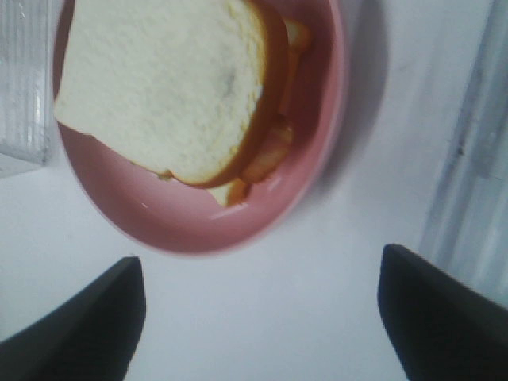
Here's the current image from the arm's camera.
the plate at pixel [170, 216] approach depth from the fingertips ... 0.135 meters.
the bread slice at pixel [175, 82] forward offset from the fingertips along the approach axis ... 0.092 meters.
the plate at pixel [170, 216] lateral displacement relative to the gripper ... Left by 0.053 meters.
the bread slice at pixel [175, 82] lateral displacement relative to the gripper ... Left by 0.035 meters.
